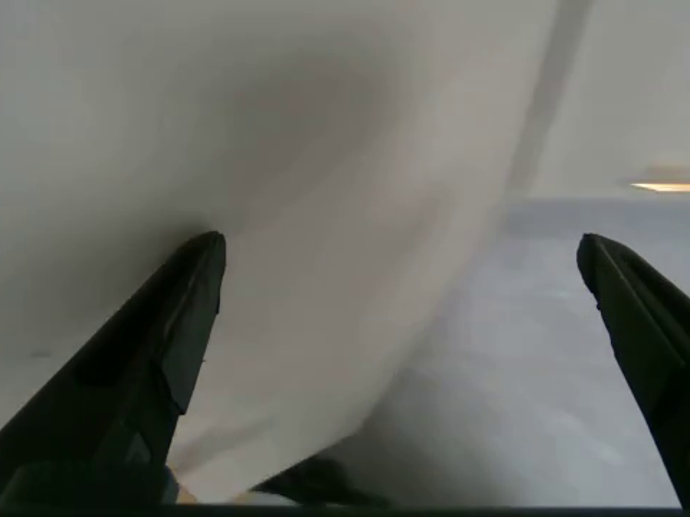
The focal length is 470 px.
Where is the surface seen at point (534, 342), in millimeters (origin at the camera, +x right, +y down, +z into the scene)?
(287, 128, 697)

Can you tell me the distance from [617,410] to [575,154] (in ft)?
1.296

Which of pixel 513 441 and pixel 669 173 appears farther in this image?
pixel 513 441

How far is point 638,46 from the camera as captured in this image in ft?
1.062

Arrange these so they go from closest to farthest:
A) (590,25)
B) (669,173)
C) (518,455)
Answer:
(590,25)
(669,173)
(518,455)

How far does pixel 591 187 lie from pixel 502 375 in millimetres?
303

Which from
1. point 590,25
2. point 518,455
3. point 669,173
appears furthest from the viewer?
point 518,455

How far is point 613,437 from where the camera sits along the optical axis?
0.645 m

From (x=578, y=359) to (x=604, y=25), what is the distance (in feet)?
1.689

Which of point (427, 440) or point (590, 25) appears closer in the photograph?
point (590, 25)

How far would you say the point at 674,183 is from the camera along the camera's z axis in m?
0.532

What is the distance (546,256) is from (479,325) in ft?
0.496

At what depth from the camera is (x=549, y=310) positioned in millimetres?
703

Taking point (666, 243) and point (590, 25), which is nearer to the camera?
point (590, 25)

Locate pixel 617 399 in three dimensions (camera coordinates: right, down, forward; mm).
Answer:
(395, 206, 656)

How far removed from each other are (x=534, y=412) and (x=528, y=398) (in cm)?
2.2

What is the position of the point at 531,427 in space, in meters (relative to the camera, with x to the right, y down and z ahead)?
(0.273, 0.248, 0.672)

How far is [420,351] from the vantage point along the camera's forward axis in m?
0.738

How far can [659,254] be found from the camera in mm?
681

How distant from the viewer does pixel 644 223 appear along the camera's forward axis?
2.254 ft

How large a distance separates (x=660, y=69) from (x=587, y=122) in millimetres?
88

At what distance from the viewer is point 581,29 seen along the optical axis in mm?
315

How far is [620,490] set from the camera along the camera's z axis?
62.6cm
